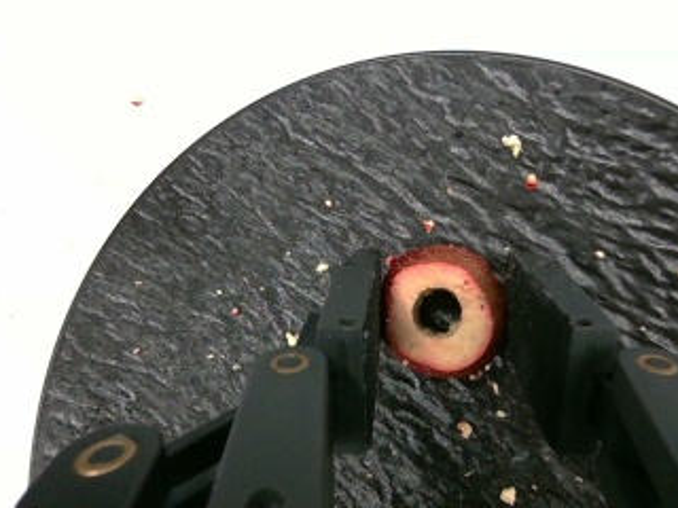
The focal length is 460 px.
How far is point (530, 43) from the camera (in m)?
0.13
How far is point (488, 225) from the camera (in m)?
0.12
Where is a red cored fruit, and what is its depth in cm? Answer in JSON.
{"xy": [445, 307], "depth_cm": 9.2}
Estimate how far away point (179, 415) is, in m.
0.13
